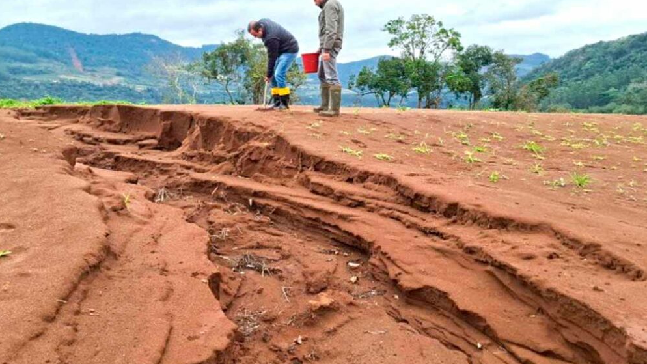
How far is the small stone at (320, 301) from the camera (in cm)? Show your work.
Opposite edges: (308, 304), (334, 299)
Physical size ≈ 19.4 cm
Apparent size = √((334 - 308)² + (304 - 299)²) = 26 px
Focal length ≈ 520 px
Depth = focal length × physical size / apparent size = 520 × 19.4 / 26 = 388.0 cm
